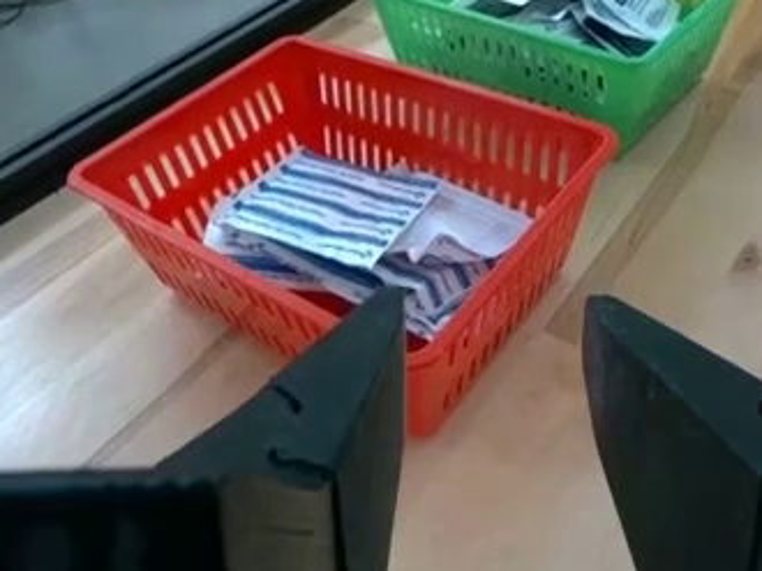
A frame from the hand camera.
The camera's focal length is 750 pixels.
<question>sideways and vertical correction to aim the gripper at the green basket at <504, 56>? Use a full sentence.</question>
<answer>For a straight-on approach to the green basket at <504, 56>, shift the end effector 0.021 metres right and 0.001 metres up.</answer>
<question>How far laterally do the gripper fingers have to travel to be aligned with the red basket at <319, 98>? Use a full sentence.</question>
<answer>The lateral offset of the red basket at <319, 98> from the gripper fingertips is 0.058 metres left.</answer>
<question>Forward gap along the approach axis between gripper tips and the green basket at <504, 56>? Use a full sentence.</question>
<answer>The fingertips would come level with the green basket at <504, 56> after a forward move of 0.228 metres.</answer>
